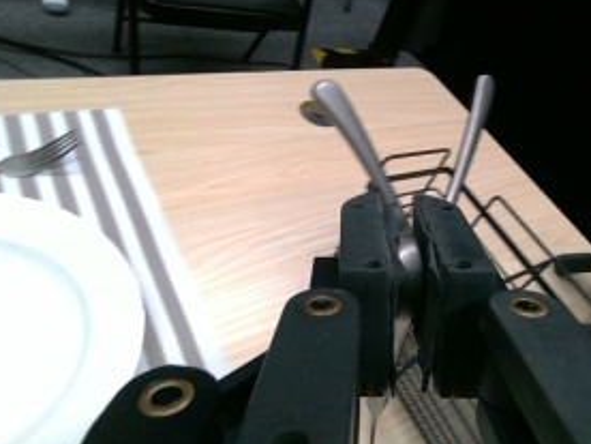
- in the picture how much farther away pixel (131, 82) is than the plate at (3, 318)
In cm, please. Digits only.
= 18.8
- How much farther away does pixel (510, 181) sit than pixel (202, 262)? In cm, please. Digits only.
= 17.9
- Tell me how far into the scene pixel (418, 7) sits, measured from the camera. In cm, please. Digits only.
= 158.5
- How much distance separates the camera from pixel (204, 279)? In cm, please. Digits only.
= 38.2
